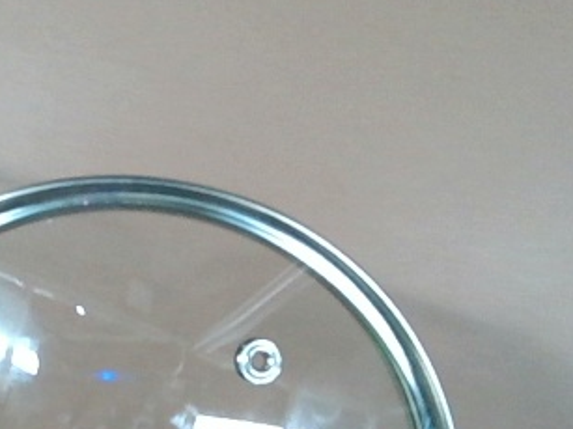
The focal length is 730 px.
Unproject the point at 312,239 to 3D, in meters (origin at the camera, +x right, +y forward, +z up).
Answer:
(0.006, 0.182, -0.007)

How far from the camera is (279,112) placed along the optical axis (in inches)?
14.12

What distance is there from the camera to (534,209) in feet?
1.22

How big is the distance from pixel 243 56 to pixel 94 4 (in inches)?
2.97

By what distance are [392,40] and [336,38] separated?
1.03 inches

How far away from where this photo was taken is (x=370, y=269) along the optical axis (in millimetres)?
362

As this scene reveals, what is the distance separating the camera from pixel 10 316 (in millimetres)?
297

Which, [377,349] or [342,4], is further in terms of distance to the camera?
[342,4]

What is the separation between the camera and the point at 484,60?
369mm

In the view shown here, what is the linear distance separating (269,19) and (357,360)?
165mm

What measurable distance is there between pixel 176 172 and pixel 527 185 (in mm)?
167

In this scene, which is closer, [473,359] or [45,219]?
[45,219]

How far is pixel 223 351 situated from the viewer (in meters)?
0.32

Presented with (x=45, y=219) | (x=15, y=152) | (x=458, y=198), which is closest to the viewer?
(x=45, y=219)

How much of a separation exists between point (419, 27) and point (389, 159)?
0.06 metres

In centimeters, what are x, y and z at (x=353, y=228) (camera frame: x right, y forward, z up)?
(3.1, 36.1, -0.8)

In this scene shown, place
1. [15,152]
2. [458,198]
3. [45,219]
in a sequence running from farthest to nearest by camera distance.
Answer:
[458,198] > [15,152] > [45,219]

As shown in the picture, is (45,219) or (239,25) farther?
(239,25)

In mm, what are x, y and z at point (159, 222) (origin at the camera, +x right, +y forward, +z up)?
(-58, 327, -4)

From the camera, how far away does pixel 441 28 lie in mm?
367

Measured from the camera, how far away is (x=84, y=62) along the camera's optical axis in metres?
0.35

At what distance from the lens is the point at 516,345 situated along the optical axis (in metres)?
0.37

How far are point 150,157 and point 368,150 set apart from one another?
10.4cm
